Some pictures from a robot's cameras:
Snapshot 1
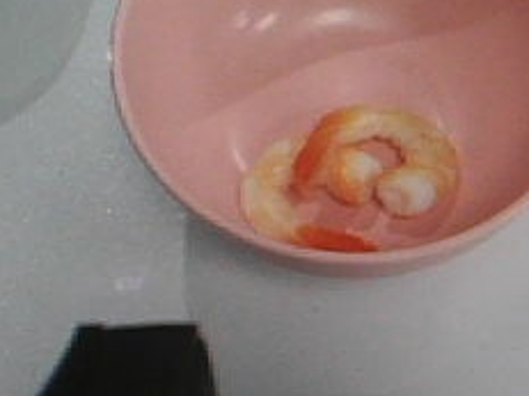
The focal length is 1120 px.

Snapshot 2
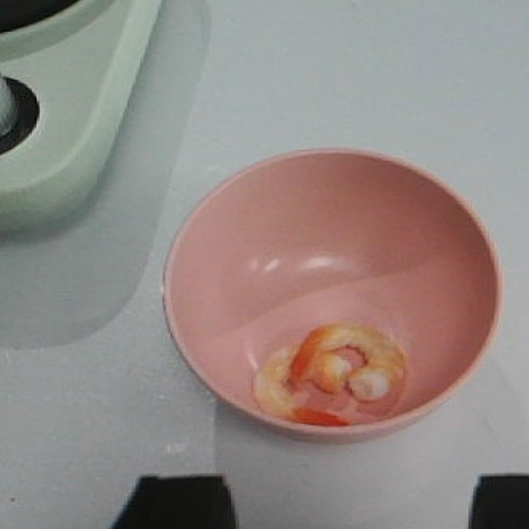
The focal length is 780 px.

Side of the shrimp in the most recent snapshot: right.
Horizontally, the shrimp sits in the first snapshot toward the right.
